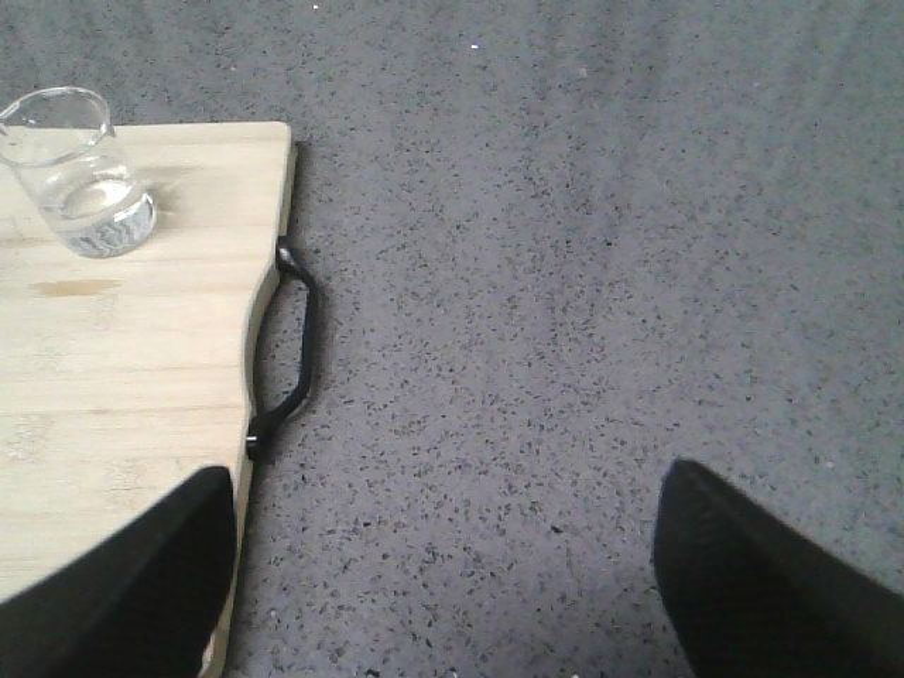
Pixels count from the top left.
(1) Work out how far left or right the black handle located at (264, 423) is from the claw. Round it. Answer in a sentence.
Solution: To be in line with the black handle located at (264, 423), the fingertips should slide 3 in left.
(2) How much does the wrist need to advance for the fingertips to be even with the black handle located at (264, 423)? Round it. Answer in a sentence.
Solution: Along where the gripper points, the separation between its tips and the black handle located at (264, 423) is 6 in.
